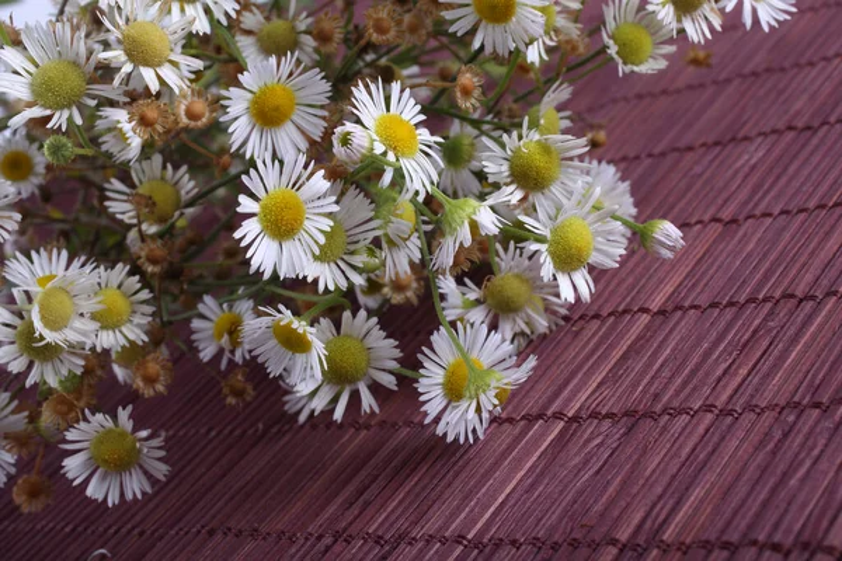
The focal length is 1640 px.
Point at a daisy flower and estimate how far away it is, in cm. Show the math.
Position in the image: (285, 216)
Edge pixels: (278, 275), (299, 153)
Size in the image = sqrt((299 - 278)^2 + (275 - 153)^2) = 124 px
Real size ≈ 1.8 cm
Depth = focal length * real size / size in the image = 1640 * 1.8 / 124 = 23.8 cm
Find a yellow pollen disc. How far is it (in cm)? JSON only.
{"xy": [570, 244], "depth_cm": 24.9}
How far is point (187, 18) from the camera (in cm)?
25.2
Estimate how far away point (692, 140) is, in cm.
29.0
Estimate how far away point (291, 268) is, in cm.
24.3
